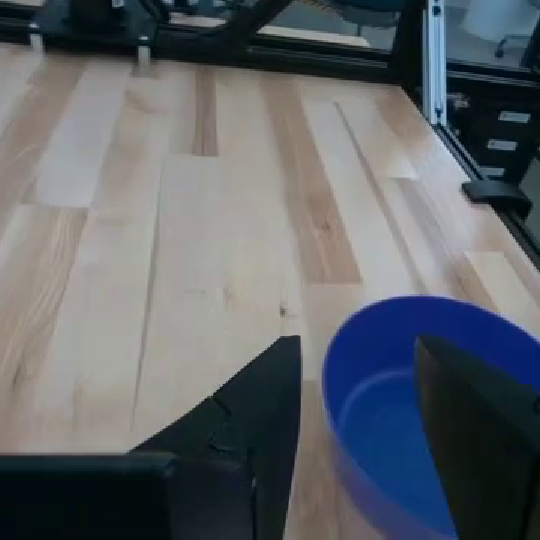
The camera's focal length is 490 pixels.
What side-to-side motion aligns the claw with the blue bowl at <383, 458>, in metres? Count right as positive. 0.020
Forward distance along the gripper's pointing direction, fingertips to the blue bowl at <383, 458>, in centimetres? 9.2
